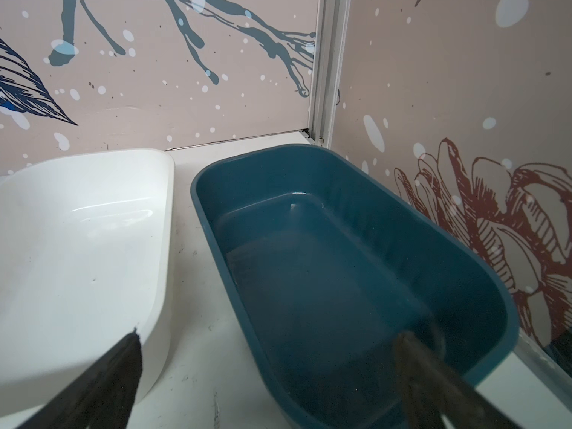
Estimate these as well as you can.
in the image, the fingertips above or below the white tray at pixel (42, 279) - below
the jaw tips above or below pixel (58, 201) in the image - below
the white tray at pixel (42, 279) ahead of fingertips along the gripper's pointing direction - 11.3 centimeters
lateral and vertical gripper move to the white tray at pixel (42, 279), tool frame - 20.8 centimeters left, then 7.6 centimeters down
